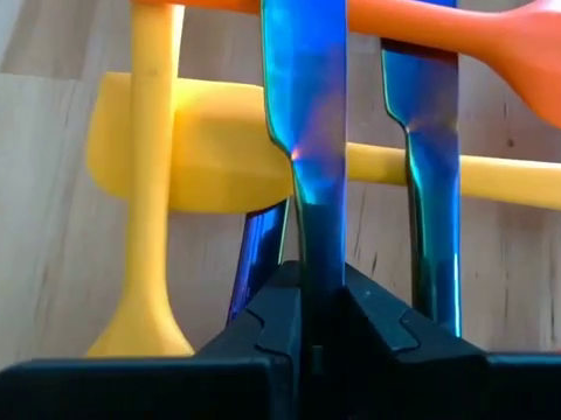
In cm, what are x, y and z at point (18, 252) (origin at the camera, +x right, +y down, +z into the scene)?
(-8.8, 1.4, 12.6)

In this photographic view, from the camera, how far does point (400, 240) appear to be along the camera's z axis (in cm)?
12.2

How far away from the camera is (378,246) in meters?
0.12

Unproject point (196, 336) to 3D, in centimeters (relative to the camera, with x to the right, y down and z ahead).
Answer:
(-2.6, 4.0, 11.9)

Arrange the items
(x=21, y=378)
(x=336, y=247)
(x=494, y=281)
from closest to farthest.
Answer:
(x=21, y=378) → (x=336, y=247) → (x=494, y=281)

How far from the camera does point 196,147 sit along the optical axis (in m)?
0.10

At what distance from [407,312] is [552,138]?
9.6 cm

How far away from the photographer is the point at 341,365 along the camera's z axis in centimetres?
8.6

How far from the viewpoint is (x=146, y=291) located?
9.1 cm

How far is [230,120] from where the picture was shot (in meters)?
0.10

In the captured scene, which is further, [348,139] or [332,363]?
[348,139]

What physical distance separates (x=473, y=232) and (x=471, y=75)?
0.181 ft

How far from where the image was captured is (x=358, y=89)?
0.13 m

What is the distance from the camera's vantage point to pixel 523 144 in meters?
0.12

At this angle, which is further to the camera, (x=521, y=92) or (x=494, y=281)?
(x=494, y=281)

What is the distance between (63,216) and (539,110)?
0.15m
